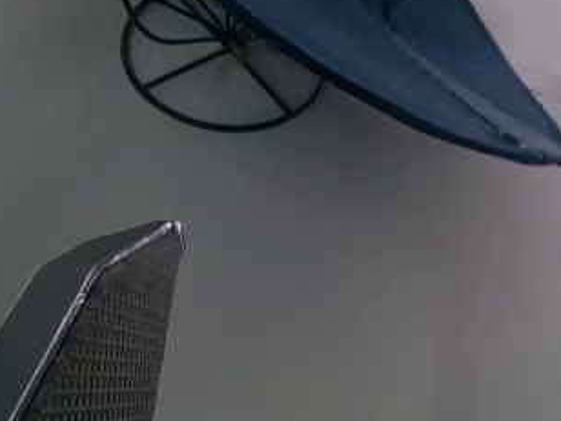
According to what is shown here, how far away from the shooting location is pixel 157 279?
0.096 m

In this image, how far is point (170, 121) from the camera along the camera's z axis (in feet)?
1.243

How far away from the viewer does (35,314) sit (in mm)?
72

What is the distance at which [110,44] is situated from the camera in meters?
0.399

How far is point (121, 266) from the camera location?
82mm

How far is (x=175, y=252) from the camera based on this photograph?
0.104 metres
